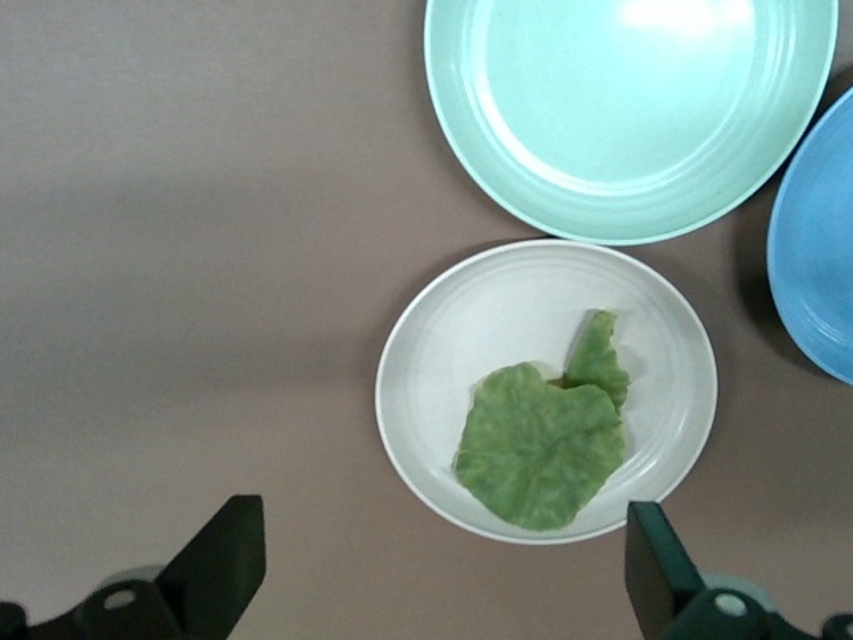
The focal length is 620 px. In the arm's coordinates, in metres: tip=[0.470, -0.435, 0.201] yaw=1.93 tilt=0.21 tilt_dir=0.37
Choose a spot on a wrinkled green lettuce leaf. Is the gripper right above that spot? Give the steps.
Wrinkled green lettuce leaf: pixel (540, 445)
Going straight down, the gripper lands at: (465, 303)
Error right in the picture ~ 0.043 m
Error up in the picture ~ -0.091 m
Picture right, in the arm's axes = (cos(yaw), sin(yaw)) = (cos(1.93), sin(1.93)) = (-0.352, 0.936)
Picture up, in the arm's axes = (-sin(yaw), cos(yaw)) = (-0.936, -0.352)
Move = error right * picture right + error up * picture up = 0.043 * (-0.352, 0.936) + (-0.091) * (-0.936, -0.352) = (0.070, 0.072) m
Goal = tip + move = (0.470, -0.435) + (0.070, 0.072) = (0.540, -0.363) m
Distance to move = sqrt(0.070**2 + 0.072**2) = 0.100 m
Lined up (within 0.02 m)? 0.100 >= 0.02, so no
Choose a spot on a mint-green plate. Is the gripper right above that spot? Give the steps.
Mint-green plate: pixel (629, 61)
Going straight down, the gripper lands at: (465, 303)
Error right in the picture ~ 0.087 m
Error up in the picture ~ 0.130 m
Picture right, in the arm's axes = (cos(yaw), sin(yaw)) = (cos(1.93), sin(1.93)) = (-0.352, 0.936)
Picture up, in the arm's axes = (-sin(yaw), cos(yaw)) = (-0.936, -0.352)
Move = error right * picture right + error up * picture up = 0.087 * (-0.352, 0.936) + 0.130 * (-0.936, -0.352) = (-0.152, 0.036) m
Goal = tip + move = (0.470, -0.435) + (-0.152, 0.036) = (0.318, -0.399) m
Distance to move = sqrt((-0.152)**2 + 0.036**2) = 0.156 m
Lined up (within 0.02 m)? 0.156 >= 0.02, so no
